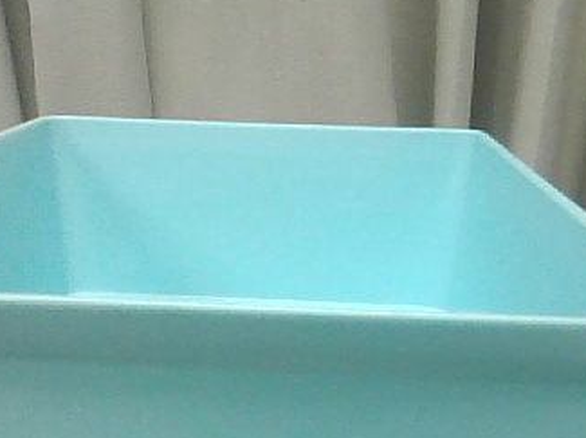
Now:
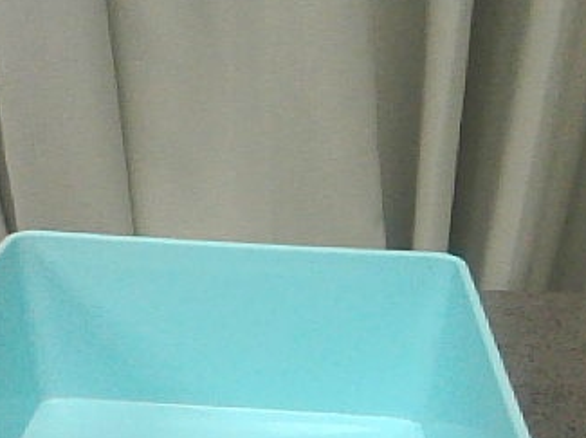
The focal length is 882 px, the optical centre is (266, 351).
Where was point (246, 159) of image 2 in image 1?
[267, 100]
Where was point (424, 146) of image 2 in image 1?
[441, 87]
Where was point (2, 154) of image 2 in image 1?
[31, 97]
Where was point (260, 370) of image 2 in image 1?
[286, 258]
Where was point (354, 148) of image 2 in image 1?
[372, 88]
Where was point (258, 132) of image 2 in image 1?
[279, 72]
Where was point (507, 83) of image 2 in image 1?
[520, 25]
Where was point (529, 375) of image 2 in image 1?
hidden
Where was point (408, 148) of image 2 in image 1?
[425, 92]
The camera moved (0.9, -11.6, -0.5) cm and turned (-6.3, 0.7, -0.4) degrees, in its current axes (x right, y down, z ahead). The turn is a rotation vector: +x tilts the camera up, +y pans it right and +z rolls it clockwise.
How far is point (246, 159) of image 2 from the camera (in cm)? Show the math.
Match in image 1: (267, 100)
Lens distortion: small
With the camera's turn undone = (267, 100) rotated by (6.3, -0.7, 0.4) degrees = (258, -9)
Shift in y = -9 - 159 = -168 px
Pixels from centre = -9 - 351 = -360 px
Depth = (focal length * move down - pixels from centre * move ahead) / shift = (882 * (-11.6) - (-360) * (-0.5)) / (-168) = (-10231.2 - 180) / (-168) = -10411.2 / (-168) = 62.0 cm
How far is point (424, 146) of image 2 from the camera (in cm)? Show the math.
Match in image 1: (441, 87)
Lens distortion: small
With the camera's turn undone = (441, 87) rotated by (6.3, -0.7, 0.4) degrees = (439, -21)
Shift in y = -21 - 146 = -167 px
Pixels from centre = -21 - 351 = -372 px
Depth = (focal length * move down - pixels from centre * move ahead) / shift = (882 * (-11.6) - (-372) * (-0.5)) / (-167) = (-10231.2 - 186) / (-167) = -10417.2 / (-167) = 62.4 cm
